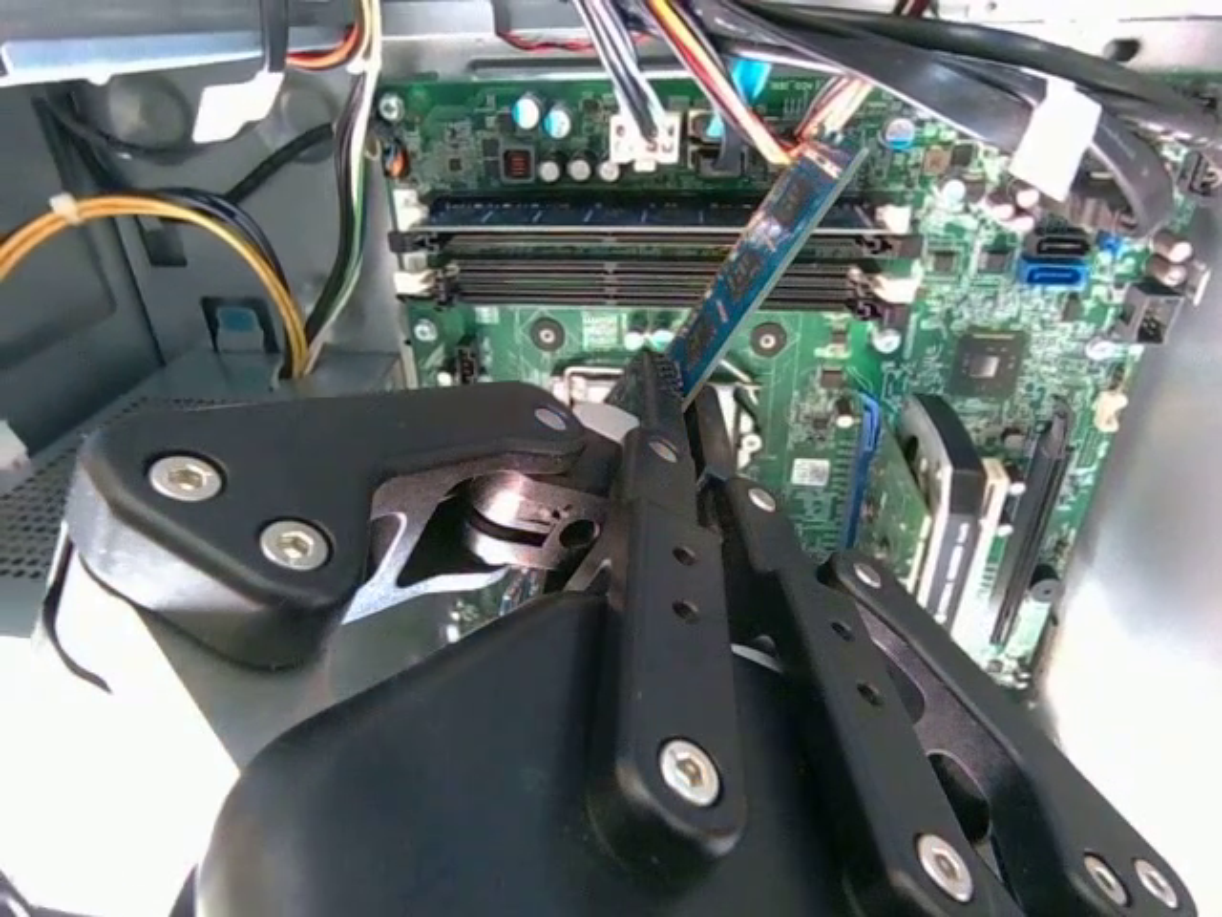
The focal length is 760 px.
Q1. How long does the ram measure from end to end?
A1. 0.055 meters

Q2. Where along the depth axis is the ram, counting from the camera?
A2. 0.156 meters

